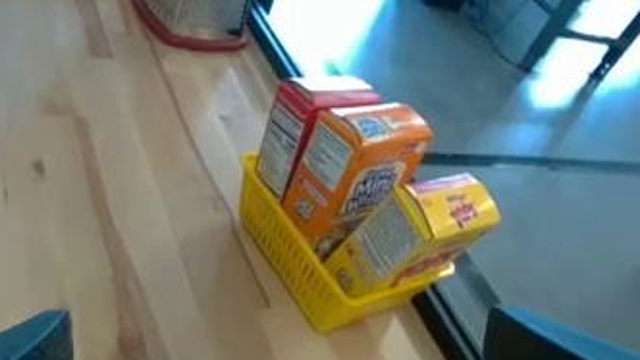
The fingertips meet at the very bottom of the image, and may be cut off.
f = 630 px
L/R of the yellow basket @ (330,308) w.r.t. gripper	right
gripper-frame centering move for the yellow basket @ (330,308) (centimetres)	5.6 to the right, 14.7 down
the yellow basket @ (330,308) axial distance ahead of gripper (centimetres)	29.5
